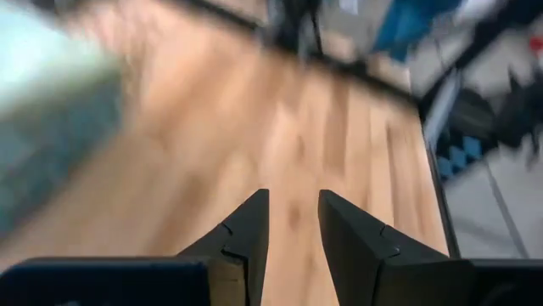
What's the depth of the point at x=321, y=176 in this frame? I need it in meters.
0.429 m
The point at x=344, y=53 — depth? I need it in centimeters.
64.6 cm
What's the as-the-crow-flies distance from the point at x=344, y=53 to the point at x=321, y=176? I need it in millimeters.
361 mm
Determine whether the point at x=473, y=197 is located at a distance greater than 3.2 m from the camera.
Nope
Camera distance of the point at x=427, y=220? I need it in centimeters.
44.4 cm
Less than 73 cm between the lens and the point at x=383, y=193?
Yep
